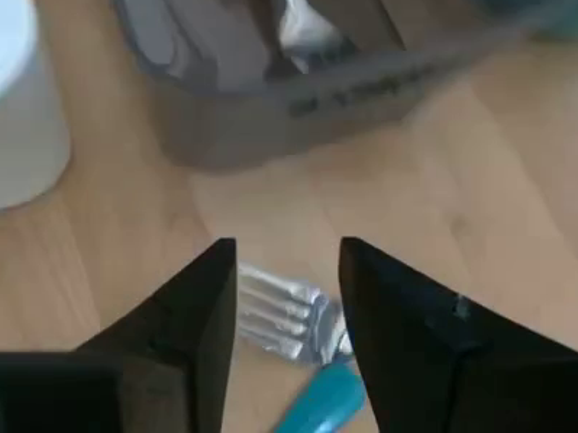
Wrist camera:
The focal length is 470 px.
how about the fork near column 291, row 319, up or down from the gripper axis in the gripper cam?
down
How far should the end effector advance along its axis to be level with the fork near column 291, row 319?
roughly 4.6 cm
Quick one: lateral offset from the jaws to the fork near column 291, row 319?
right by 0.8 cm
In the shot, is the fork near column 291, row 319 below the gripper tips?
yes
